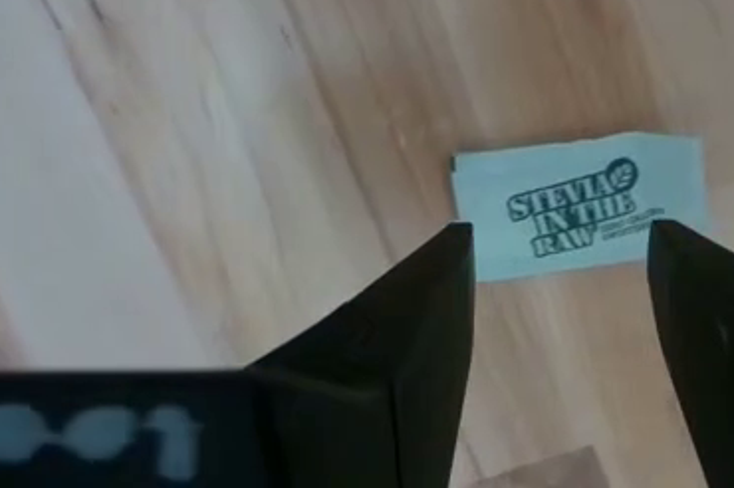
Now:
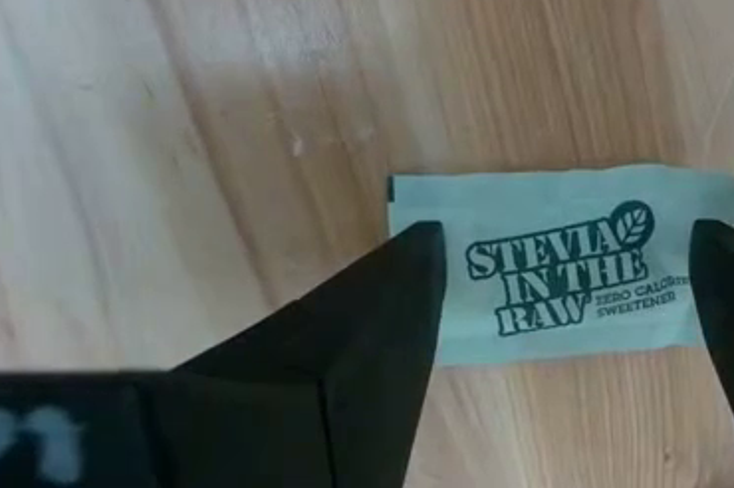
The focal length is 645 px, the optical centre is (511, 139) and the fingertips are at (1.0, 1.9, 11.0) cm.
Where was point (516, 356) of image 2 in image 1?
[549, 269]
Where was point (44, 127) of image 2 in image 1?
[244, 141]
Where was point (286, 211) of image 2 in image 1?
[394, 181]
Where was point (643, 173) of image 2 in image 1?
[627, 140]
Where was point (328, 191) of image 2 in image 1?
[420, 166]
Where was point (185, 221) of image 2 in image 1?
[331, 192]
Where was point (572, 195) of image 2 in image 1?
[578, 158]
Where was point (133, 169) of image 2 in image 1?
[298, 160]
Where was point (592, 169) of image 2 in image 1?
[591, 139]
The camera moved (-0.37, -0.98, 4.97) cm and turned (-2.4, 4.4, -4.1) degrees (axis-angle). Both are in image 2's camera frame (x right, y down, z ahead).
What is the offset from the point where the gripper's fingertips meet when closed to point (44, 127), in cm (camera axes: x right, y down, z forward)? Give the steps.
In image 1: (244, 141)
Lens distortion: small
Without the rotation = (244, 141) rotated by (2.4, -4.4, 4.1) degrees = (185, 92)
Parallax in x = 185 - 44 = 141 px
Pixels from centre = 185 - 511 = -326 px
Depth = (focal length * move right - pixels from centre * move ahead) / parallax = (645 * (-0.37) - (-326) * 4.97) / 141 = (-238.65 - (-1620.22)) / 141 = 1381.57 / 141 = 9.8 cm
Right of the camera = (x - centre x) * depth / focal length = (44 - 511) * 9.8 / 645 = -7.1 cm
Down from the camera = (y - centre y) * depth / focal length = (127 - 139) * 9.8 / 645 = -0.2 cm
From the fingertips = (right, down, depth) - fingertips = (-7.1, -0.2, 9.8) - (1.0, 1.9, 11.0) = (-8.1, -2.1, -1.2) cm
Would closing now pinch that exact spot? no
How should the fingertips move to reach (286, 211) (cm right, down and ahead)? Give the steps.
In image 1: (394, 181)
Lens distortion: small
Without the rotation = (394, 181) rotated by (2.4, -4.4, 4.1) degrees = (340, 144)
Parallax in y = 144 - 211 = -67 px
Pixels from centre = 144 - 139 = 5 px
Depth = (focal length * move down - pixels from centre * move ahead) / parallax = (645 * (-0.98) - 5 * 4.97) / (-67) = (-632.1 - 24.85) / (-67) = -656.95 / (-67) = 9.8 cm
Right of the camera = (x - centre x) * depth / focal length = (286 - 511) * 9.8 / 645 = -3.4 cm
Down from the camera = (y - centre y) * depth / focal length = (211 - 139) * 9.8 / 645 = 1.1 cm
From the fingertips = (right, down, depth) - fingertips = (-3.4, 1.1, 9.8) - (1.0, 1.9, 11.0) = (-4.4, -0.8, -1.2) cm
Would closing now pinch that exact spot? maybe
